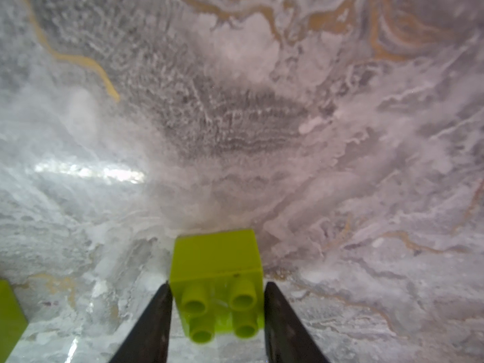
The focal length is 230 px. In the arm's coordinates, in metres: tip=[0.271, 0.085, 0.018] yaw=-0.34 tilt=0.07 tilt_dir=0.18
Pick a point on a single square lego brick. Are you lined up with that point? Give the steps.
Single square lego brick: at (216, 259)
Where the gripper would land: (216, 296)
Gap right in the picture ≈ 0.000 m
Gap up in the picture ≈ 0.021 m
Picture right, in the arm's axes = (cos(yaw), sin(yaw)) = (cos(-0.34), sin(-0.34)) = (0.943, -0.333)
Picture up, in the arm's axes = (-sin(yaw), cos(yaw)) = (0.333, 0.943)
Move = gap right × picture right + gap up × picture up = 0.000 × (0.943, -0.333) + 0.021 × (0.333, 0.943) = (0.007, 0.020) m
Target = tip + move = (0.271, 0.085) + (0.007, 0.020) = (0.278, 0.105) m
Length of the move = √(0.007² + 0.020²) = 0.021 m
Lined up (within 0.02 m)? 0.021 ≥ 0.02, so no
